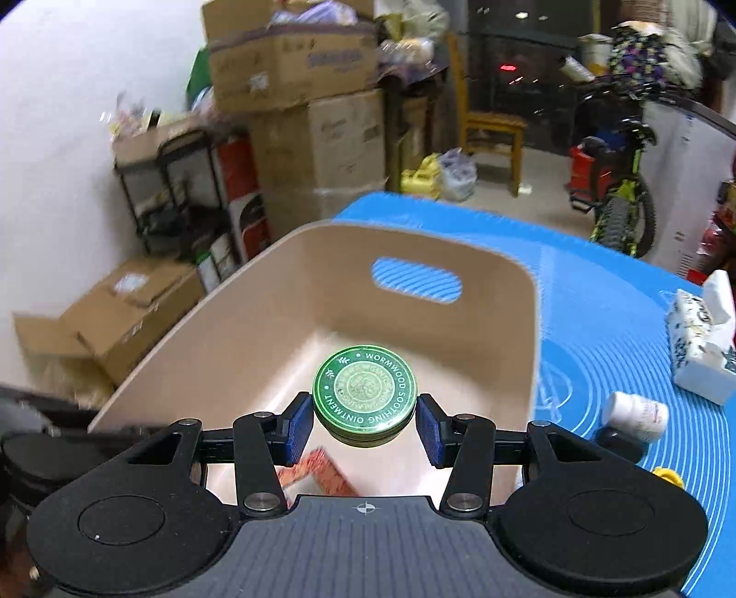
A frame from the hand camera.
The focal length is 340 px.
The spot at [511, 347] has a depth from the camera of 24.1cm.
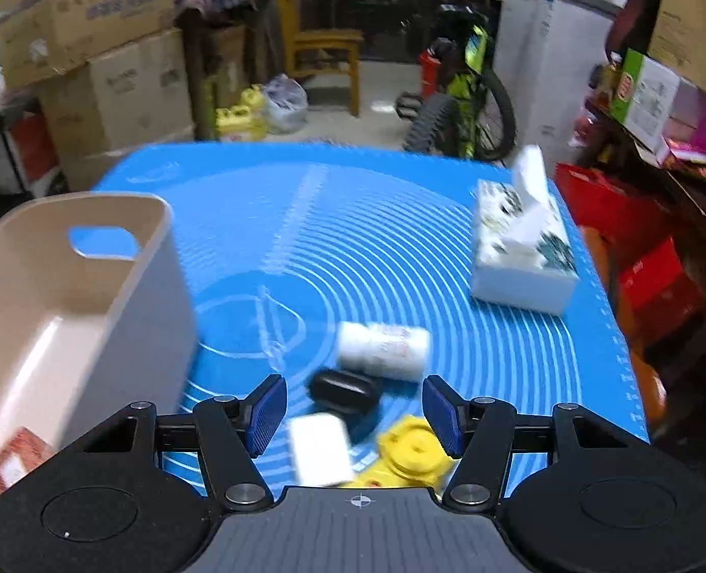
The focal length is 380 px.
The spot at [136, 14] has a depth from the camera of 66.8cm.
